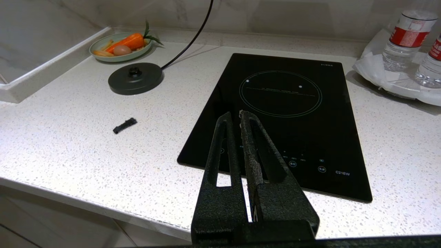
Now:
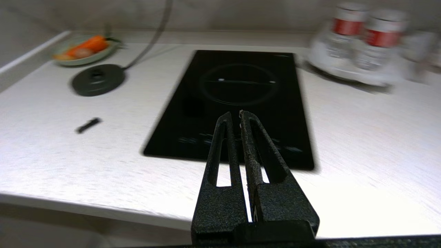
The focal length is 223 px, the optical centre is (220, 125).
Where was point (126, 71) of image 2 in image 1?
[163, 71]
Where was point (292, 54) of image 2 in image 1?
[339, 64]
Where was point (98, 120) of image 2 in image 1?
[134, 121]
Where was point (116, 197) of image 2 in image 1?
[151, 206]
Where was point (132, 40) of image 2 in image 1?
[171, 39]
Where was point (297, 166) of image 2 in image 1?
[348, 195]
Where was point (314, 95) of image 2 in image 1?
[363, 111]
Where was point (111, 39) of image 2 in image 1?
[149, 37]
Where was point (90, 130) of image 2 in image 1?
[126, 131]
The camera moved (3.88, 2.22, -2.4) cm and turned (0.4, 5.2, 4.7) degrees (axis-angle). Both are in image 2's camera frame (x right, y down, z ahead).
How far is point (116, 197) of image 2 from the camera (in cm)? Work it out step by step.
In image 1: (151, 206)
Lens distortion: small
Without the rotation = (151, 206) rotated by (-0.4, -5.2, -4.7) degrees = (135, 217)
Disparity in y = 217 − 197 = 20 px
Pixels from centre = 217 − 125 = 92 px
Depth = (focal length × move down − pixels from centre × move ahead) ÷ disparity = (223 × 2.22 − 92 × (-2.4)) ÷ 20 = (495.06 − (-220.8)) ÷ 20 = 715.86 ÷ 20 = 35.8 cm
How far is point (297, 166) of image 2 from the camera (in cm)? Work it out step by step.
In image 1: (348, 195)
Lens distortion: small
Without the rotation = (348, 195) rotated by (-0.4, -5.2, -4.7) degrees = (328, 184)
Disparity in x = 328 − 297 = 31 px
Pixels from centre = 328 − 220 = 108 px
Depth = (focal length × move right − pixels from centre × move ahead) ÷ disparity = (223 × 3.88 − 108 × (-2.4)) ÷ 31 = (865.24 − (-259.2)) ÷ 31 = 1124.44 ÷ 31 = 36.3 cm
